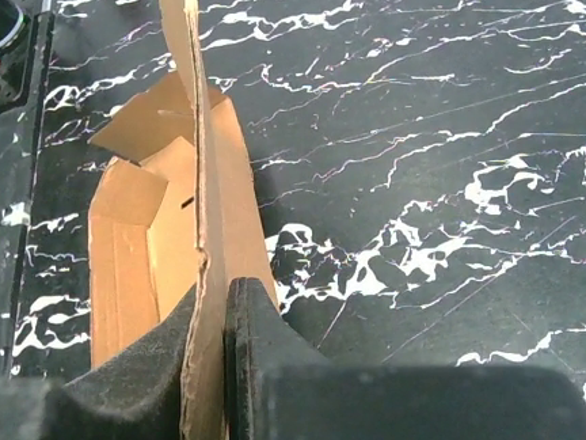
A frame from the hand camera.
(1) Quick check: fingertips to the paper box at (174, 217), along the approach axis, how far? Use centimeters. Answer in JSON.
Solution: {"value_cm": 14.7}
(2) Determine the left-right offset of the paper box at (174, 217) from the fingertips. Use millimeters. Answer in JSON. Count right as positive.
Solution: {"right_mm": -42}
